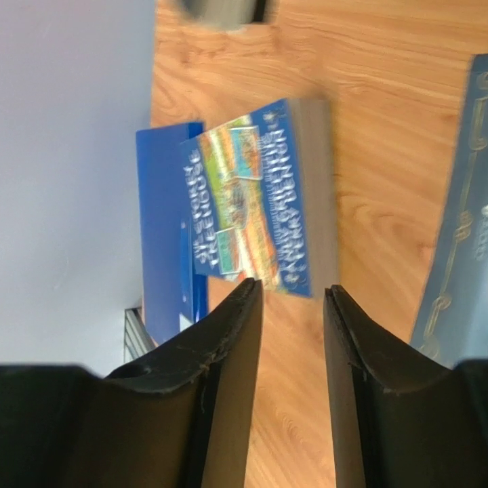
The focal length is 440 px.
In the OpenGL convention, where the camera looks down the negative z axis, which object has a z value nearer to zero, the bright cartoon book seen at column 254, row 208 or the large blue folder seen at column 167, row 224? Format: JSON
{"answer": "the bright cartoon book"}
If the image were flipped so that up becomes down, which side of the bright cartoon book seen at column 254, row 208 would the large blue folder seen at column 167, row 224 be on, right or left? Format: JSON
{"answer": "left"}
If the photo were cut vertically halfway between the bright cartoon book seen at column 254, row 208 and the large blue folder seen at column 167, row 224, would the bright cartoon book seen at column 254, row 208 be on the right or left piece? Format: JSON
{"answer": "right"}
